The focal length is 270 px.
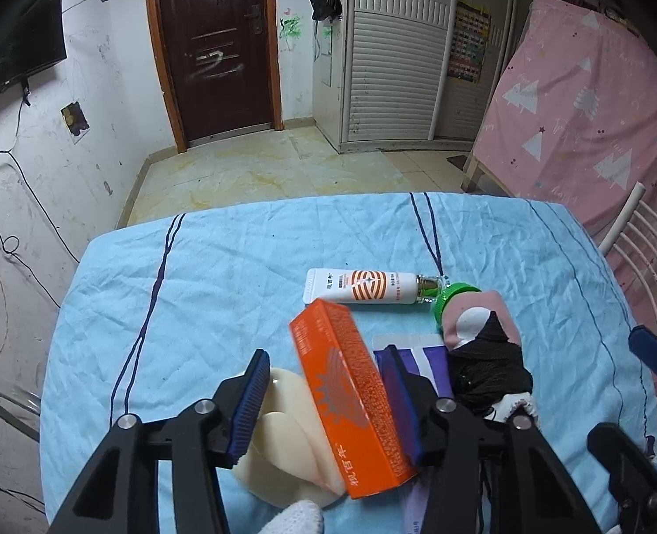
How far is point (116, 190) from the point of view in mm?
1249

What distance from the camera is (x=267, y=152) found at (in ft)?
5.927

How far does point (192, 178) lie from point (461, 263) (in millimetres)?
1866

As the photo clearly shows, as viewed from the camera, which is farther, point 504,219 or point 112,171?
point 112,171

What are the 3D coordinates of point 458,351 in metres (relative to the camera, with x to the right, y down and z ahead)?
(0.064, 0.040, 0.117)

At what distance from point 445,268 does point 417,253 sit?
24mm

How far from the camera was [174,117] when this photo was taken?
1645 millimetres

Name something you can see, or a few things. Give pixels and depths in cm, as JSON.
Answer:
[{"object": "sock", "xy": [486, 344], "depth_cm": 11.1}, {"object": "desk", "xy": [216, 269], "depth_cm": 17.5}, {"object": "orange box", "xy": [351, 397], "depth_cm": 9.6}, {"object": "tube", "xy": [362, 287], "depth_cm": 15.8}, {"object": "sponge", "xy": [287, 433], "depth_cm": 9.0}]

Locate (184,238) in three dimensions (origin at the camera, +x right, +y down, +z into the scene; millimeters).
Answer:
(-115, -25, 194)

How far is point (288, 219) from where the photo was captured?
20.7 centimetres

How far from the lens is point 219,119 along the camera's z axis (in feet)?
6.143

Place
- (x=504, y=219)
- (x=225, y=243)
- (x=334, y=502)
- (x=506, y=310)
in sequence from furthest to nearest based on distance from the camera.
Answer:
(x=504, y=219) > (x=225, y=243) > (x=506, y=310) > (x=334, y=502)

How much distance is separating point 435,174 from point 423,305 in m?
1.801

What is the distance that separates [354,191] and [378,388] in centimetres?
149.1

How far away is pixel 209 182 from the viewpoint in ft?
5.180

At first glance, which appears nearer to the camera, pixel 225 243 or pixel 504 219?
pixel 225 243

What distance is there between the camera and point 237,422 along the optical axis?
69mm

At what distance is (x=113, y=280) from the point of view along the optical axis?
6.49 inches
